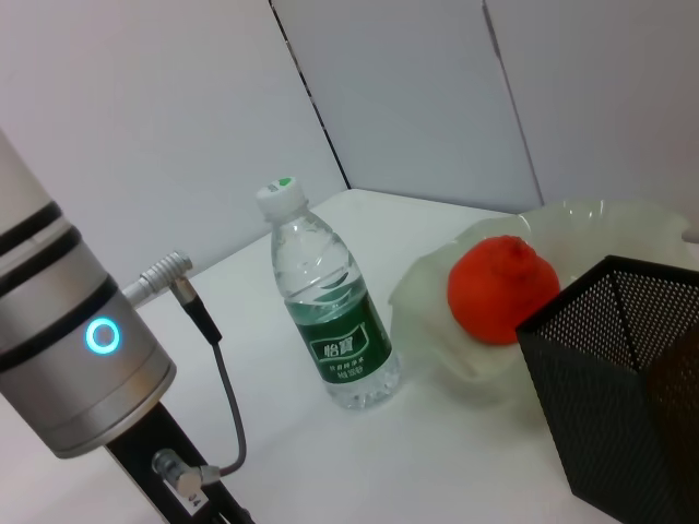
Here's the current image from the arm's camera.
Give the depth of point (481, 139) relative to the camera. No need to be exact.
Answer:
It's 69 cm away.
Using depth, how far is point (211, 296) from point (245, 31)? No need to be exact.
Answer:
~36 cm
Out of point (504, 135) and point (211, 296), which is closer in?
Answer:
Going with point (504, 135).
Point (245, 31) is how far from the camera? No need to be exact.
Answer:
The depth is 90 cm.
